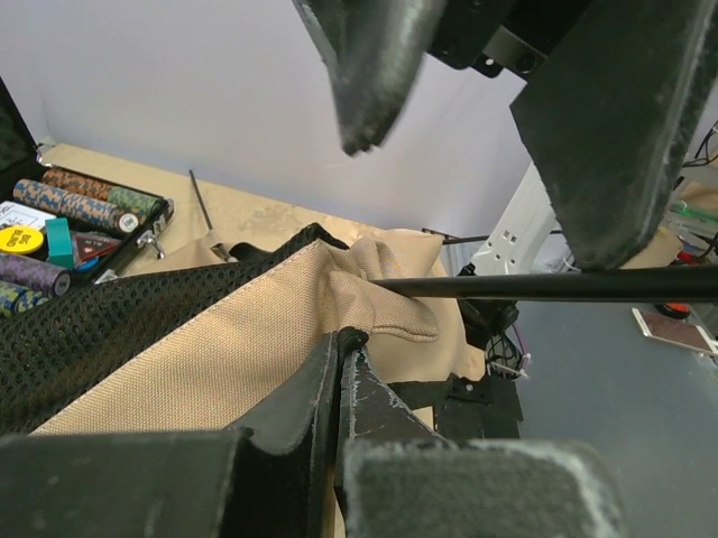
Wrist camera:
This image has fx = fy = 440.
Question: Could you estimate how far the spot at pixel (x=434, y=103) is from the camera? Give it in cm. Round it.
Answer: 73 cm.

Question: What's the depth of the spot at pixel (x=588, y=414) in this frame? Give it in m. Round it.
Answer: 0.61 m.

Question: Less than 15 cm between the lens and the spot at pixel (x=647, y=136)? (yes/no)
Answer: Yes.

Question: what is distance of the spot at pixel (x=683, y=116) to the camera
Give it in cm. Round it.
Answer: 8 cm.

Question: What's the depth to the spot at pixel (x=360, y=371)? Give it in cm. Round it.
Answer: 11 cm.

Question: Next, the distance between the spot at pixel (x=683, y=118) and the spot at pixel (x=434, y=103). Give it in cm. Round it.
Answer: 70 cm.

